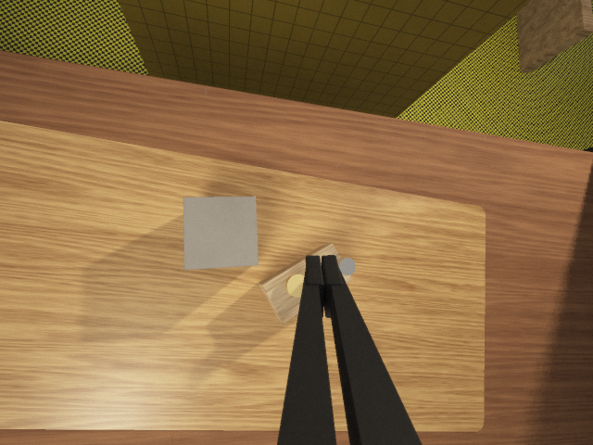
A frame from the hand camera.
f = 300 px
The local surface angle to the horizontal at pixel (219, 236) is 0 deg.
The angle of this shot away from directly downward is 15 deg.
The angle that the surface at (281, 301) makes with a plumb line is 90 deg.
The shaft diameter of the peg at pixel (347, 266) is 1.4cm.
